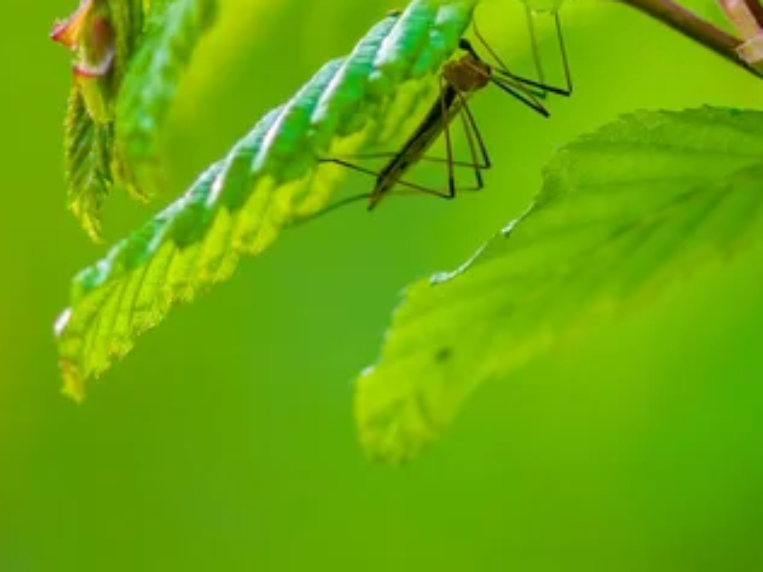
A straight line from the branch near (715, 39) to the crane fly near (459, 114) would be 2.9 inches long.
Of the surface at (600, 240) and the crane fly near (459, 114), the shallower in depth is the surface at (600, 240).
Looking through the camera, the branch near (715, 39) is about 7.2 inches away.
